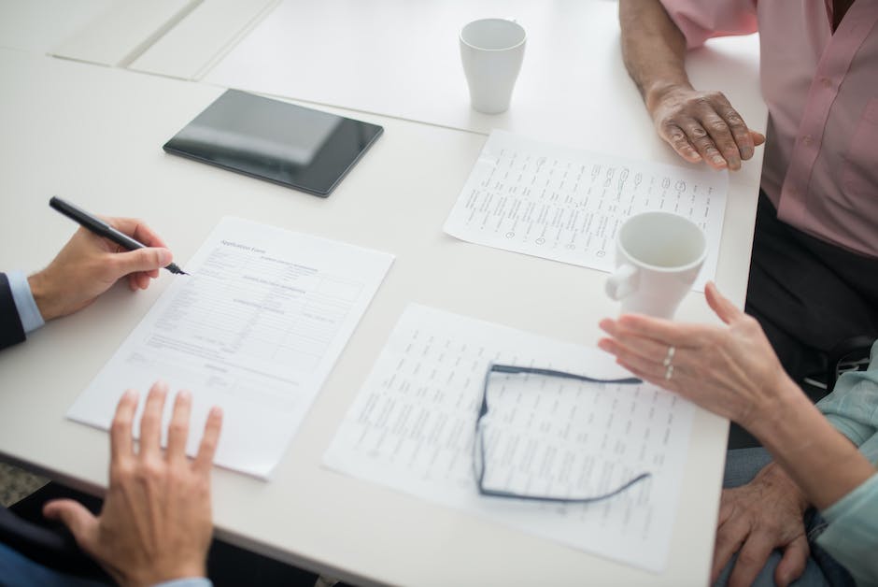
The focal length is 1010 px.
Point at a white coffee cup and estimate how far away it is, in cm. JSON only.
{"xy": [656, 263], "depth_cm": 79.2}
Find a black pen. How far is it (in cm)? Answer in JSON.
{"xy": [103, 229], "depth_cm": 83.3}
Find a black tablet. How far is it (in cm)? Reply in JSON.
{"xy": [275, 140], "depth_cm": 97.9}
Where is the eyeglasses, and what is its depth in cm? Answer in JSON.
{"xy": [531, 448], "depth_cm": 72.8}
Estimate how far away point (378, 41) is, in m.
1.123
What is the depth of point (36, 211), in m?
0.923
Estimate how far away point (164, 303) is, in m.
0.838
